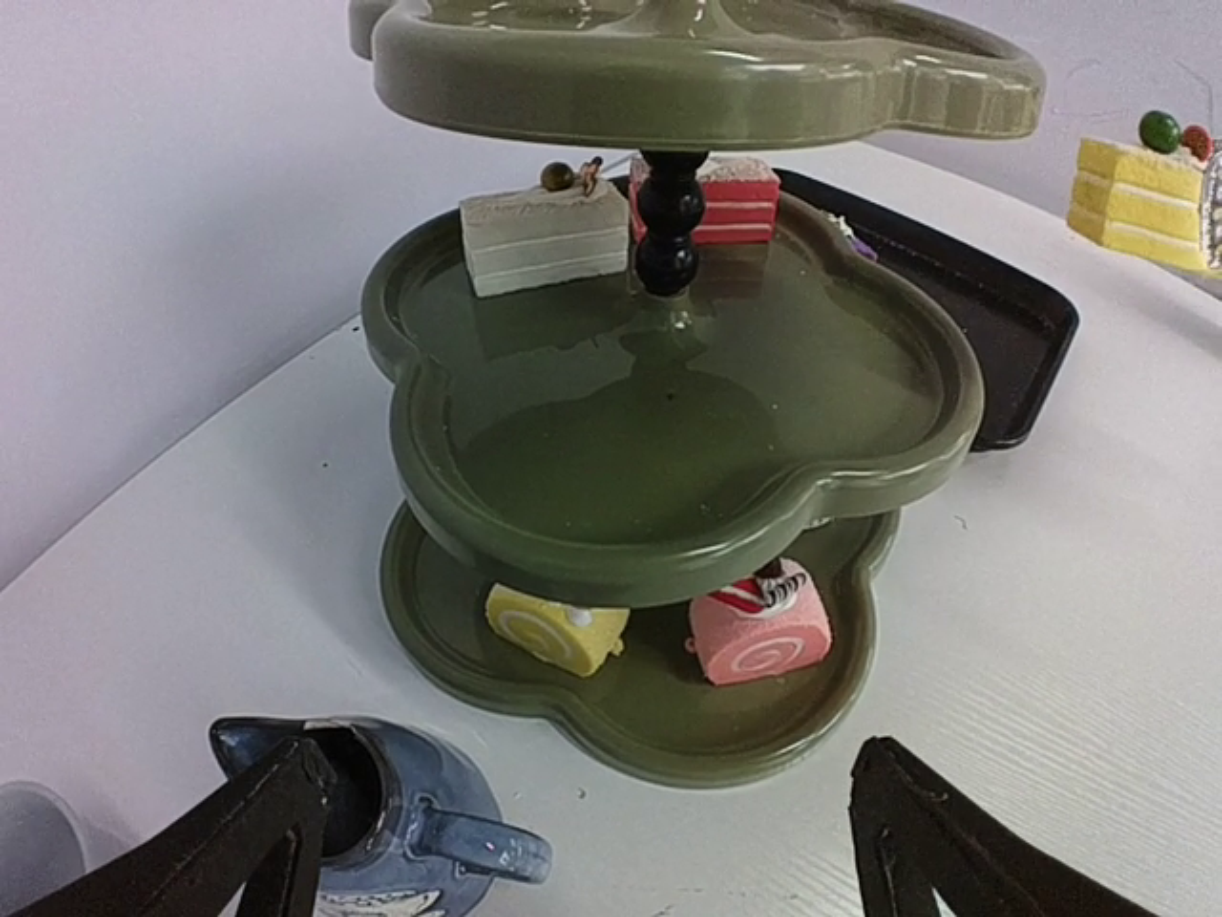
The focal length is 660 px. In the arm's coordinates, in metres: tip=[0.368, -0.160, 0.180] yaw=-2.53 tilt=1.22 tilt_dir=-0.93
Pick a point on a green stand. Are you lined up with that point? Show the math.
Green stand: pixel (669, 440)
Going straight down, the gripper lands at: (620, 892)
Error right in the picture: about 0.021 m
Error up in the picture: about 0.119 m
Picture right, in the arm's axes = (cos(yaw), sin(yaw)) = (cos(-2.53), sin(-2.53)) = (-0.819, -0.574)
Picture up, in the arm's axes = (-sin(yaw), cos(yaw)) = (0.574, -0.819)
Move = error right * picture right + error up * picture up = 0.021 * (-0.819, -0.574) + 0.119 * (0.574, -0.819) = (0.051, -0.110) m
Target = tip + move = (0.368, -0.160) + (0.051, -0.110) = (0.419, -0.270) m
Distance to move = sqrt(0.051^2 + (-0.110)^2) = 0.121 m
Lined up (within 0.02 m)? 0.121 >= 0.02, so no
